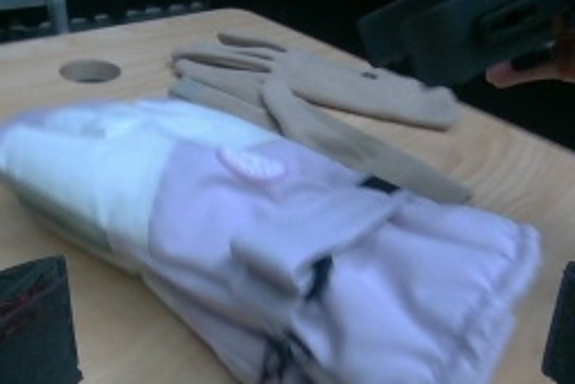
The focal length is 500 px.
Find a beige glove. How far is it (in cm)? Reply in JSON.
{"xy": [369, 92], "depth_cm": 40.6}
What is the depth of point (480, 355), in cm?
15.2
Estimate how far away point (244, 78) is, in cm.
39.5
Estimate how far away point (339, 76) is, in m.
0.417
